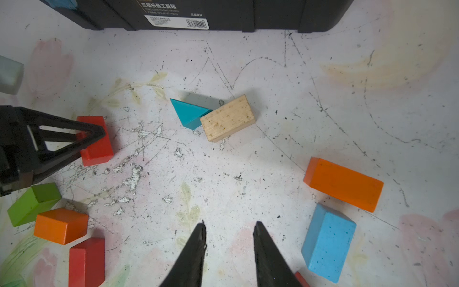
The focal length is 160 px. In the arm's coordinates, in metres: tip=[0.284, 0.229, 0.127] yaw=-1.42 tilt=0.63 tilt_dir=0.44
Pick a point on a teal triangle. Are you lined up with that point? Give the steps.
Teal triangle: pixel (190, 113)
Spot straight below the gripper: (246, 196)
Offset right in the picture ≈ -0.064 m
Offset up in the picture ≈ 0.096 m
Picture right, in the arm's axes = (cos(yaw), sin(yaw)) = (cos(-1.42), sin(-1.42)) = (0.150, -0.989)
Picture up, in the arm's axes = (-sin(yaw), cos(yaw)) = (0.989, 0.150)
Move = offset right · picture right + offset up · picture up = -0.064 · (0.150, -0.989) + 0.096 · (0.989, 0.150) = (0.085, 0.078) m
New position = tip + move = (0.284, 0.229) + (0.085, 0.078) = (0.369, 0.307) m
Distance to move = √(0.085² + 0.078²) = 0.115 m
Lined up (within 0.02 m)? 0.115 ≥ 0.02, so no
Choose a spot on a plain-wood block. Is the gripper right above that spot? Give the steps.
Plain-wood block: pixel (233, 117)
Spot straight below the gripper: (246, 196)
Offset right in the picture ≈ -0.011 m
Offset up in the picture ≈ 0.089 m
Picture right, in the arm's axes = (cos(yaw), sin(yaw)) = (cos(-1.42), sin(-1.42)) = (0.150, -0.989)
Picture up, in the arm's axes = (-sin(yaw), cos(yaw)) = (0.989, 0.150)
Move = offset right · picture right + offset up · picture up = -0.011 · (0.150, -0.989) + 0.089 · (0.989, 0.150) = (0.086, 0.024) m
New position = tip + move = (0.284, 0.229) + (0.086, 0.024) = (0.370, 0.253) m
Distance to move = √(0.086² + 0.024²) = 0.089 m
Lined up (within 0.02 m)? 0.089 ≥ 0.02, so no
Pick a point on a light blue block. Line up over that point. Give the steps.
Light blue block: pixel (332, 228)
Spot straight below the gripper: (246, 196)
Offset right in the picture ≈ 0.087 m
Offset up in the picture ≈ -0.020 m
Picture right, in the arm's axes = (cos(yaw), sin(yaw)) = (cos(-1.42), sin(-1.42)) = (0.150, -0.989)
Picture up, in the arm's axes = (-sin(yaw), cos(yaw)) = (0.989, 0.150)
Move = offset right · picture right + offset up · picture up = 0.087 · (0.150, -0.989) + (-0.020) · (0.989, 0.150) = (-0.007, -0.089) m
New position = tip + move = (0.284, 0.229) + (-0.007, -0.089) = (0.277, 0.140) m
Distance to move = √((-0.007)² + (-0.089)²) = 0.089 m
Lined up before moving (within 0.02 m)? 0.089 ≥ 0.02, so no
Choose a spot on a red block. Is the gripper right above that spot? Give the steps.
Red block: pixel (86, 260)
Spot straight below the gripper: (246, 196)
Offset right in the picture ≈ -0.212 m
Offset up in the picture ≈ -0.083 m
Picture right, in the arm's axes = (cos(yaw), sin(yaw)) = (cos(-1.42), sin(-1.42)) = (0.150, -0.989)
Picture up, in the arm's axes = (-sin(yaw), cos(yaw)) = (0.989, 0.150)
Move = offset right · picture right + offset up · picture up = -0.212 · (0.150, -0.989) + (-0.083) · (0.989, 0.150) = (-0.114, 0.197) m
New position = tip + move = (0.284, 0.229) + (-0.114, 0.197) = (0.170, 0.426) m
Distance to move = √((-0.114)² + 0.197²) = 0.228 m
Lined up (within 0.02 m)? 0.228 ≥ 0.02, so no
